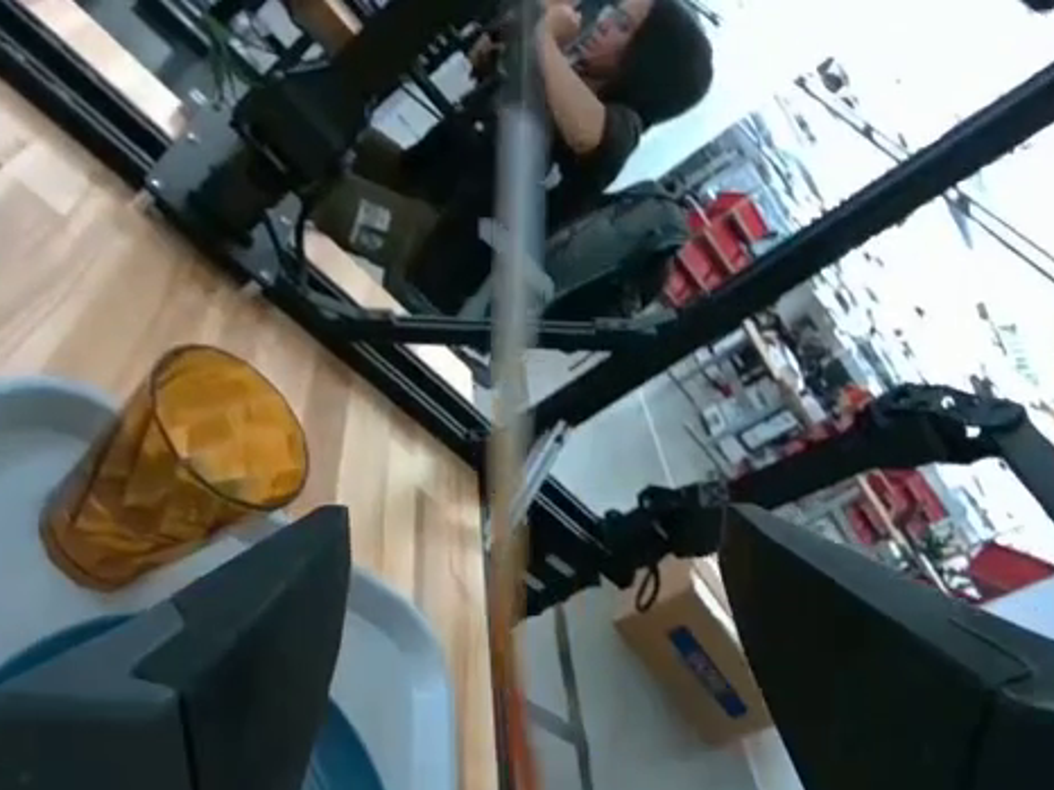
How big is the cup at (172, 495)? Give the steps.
Physical size ≈ 13.6 cm
Edge pixels: (100, 586), (266, 380)
Size in the image = sqrt((266 - 100)^2 + (586 - 380)^2) = 265 px
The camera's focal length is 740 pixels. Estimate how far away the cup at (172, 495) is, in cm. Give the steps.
Distance from the camera = focal length * physical size / size in the image = 740 * 13.6 / 265 = 38.0 cm
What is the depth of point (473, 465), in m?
0.797
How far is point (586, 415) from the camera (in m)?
0.751
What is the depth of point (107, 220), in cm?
53.8
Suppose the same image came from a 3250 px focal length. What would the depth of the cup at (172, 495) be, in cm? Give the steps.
Distance from the camera = focal length * physical size / size in the image = 3250 * 13.6 / 265 = 166.8 cm
